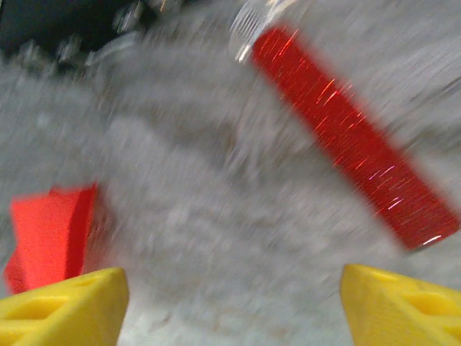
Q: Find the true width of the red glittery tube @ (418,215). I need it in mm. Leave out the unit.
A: 32
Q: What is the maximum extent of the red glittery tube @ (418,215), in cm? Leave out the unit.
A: 18.4
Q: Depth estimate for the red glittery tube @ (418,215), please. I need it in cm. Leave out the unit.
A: 15.7
